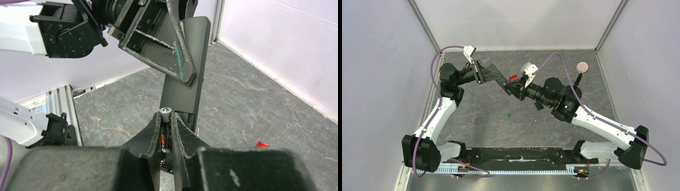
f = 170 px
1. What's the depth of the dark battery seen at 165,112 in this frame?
About 0.143 metres.
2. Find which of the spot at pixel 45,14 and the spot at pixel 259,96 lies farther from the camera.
The spot at pixel 259,96.
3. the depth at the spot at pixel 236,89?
About 0.640 metres.
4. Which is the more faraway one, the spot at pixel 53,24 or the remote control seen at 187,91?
The spot at pixel 53,24.
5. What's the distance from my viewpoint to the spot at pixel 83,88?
About 0.708 metres.
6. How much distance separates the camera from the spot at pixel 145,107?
About 0.604 metres.
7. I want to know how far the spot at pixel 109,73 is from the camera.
About 0.756 metres.
